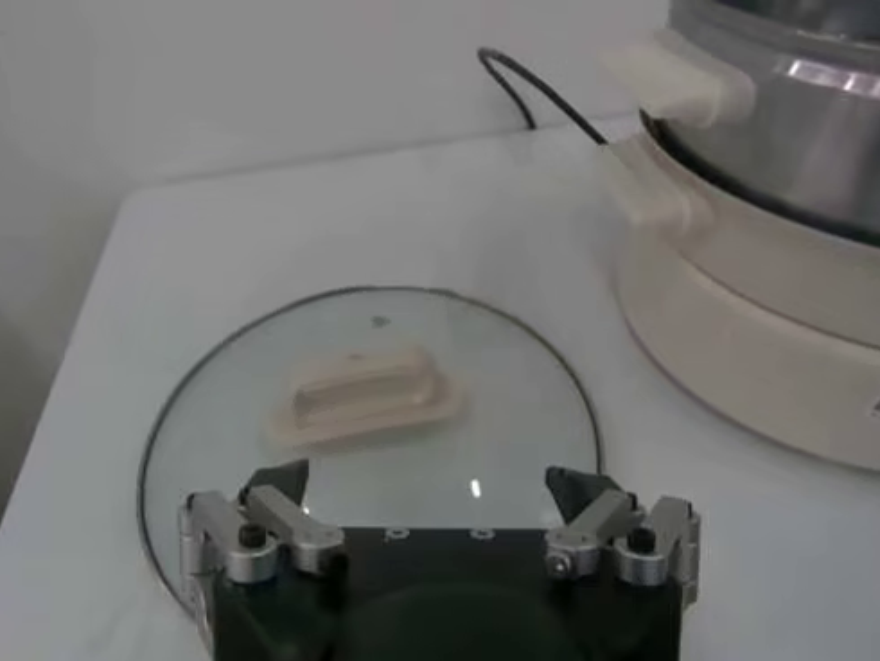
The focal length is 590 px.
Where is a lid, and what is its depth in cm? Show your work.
Location: (397, 385)
Opposite edges: (145, 460), (578, 386)
Size in the image = √((578 − 145)² + (460 − 386)²) = 439 px
Physical size ≈ 27.5 cm
Depth = focal length × physical size ÷ size in the image = 590 × 27.5 ÷ 439 = 37.0 cm
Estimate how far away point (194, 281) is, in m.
0.488
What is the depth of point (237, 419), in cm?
37.5
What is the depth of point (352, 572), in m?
0.145
